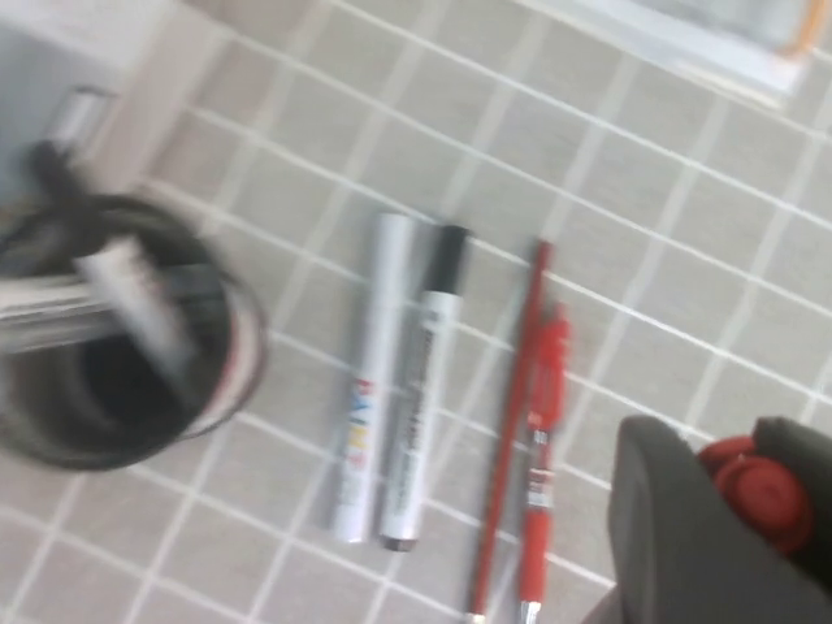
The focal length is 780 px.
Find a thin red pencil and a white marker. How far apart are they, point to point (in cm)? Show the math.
Thin red pencil: at (518, 390), depth ~ 35.9 cm
White marker: at (394, 237), depth ~ 35.6 cm
Offset in the image plane ~ 9.0 cm
Depth offset = 35.9 - 35.6 = 0.3 cm
Straight-line distance = sqrt(offset in the image plane**2 + depth offset**2) = sqrt(9.0**2 + 0.3**2) = 9.0 cm
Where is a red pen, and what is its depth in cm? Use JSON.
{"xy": [550, 376], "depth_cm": 35.5}
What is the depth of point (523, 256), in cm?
36.7
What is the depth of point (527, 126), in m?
0.374
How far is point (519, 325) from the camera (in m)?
0.364
